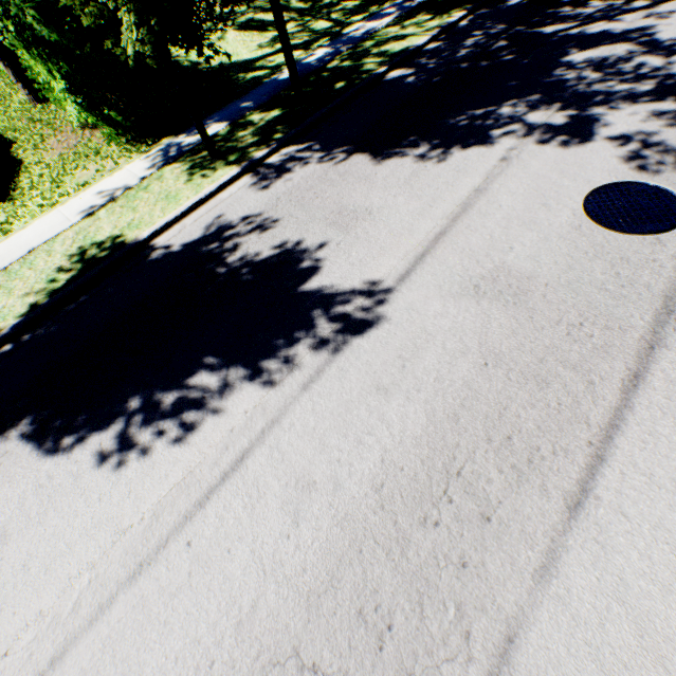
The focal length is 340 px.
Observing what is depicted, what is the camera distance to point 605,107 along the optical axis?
230 inches

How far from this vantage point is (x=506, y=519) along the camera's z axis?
289cm

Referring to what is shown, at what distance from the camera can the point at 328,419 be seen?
3709mm

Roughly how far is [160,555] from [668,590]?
421 centimetres

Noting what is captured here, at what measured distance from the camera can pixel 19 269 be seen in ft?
21.7

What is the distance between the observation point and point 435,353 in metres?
3.89

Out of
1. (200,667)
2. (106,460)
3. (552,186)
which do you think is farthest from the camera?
(552,186)

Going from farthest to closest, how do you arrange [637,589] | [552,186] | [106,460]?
[552,186] > [106,460] > [637,589]

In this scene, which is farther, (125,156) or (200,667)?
(125,156)

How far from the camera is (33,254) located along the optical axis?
6835 mm

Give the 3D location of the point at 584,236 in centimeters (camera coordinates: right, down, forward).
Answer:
(320, -132, 438)

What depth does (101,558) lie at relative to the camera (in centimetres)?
338

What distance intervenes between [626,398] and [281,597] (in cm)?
364

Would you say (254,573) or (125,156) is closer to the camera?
(254,573)

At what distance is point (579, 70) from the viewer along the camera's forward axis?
672 centimetres

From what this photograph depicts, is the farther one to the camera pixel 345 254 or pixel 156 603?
pixel 345 254

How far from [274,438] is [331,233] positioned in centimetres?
335

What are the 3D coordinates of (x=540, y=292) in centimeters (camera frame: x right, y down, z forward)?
(243, -55, 407)

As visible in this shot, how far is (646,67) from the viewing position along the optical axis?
628 cm

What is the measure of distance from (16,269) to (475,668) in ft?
30.2

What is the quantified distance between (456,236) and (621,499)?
11.6ft

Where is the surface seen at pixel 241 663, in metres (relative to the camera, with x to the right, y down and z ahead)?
(-0.77, 2.60, 2.71)

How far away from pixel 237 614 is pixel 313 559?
763 mm
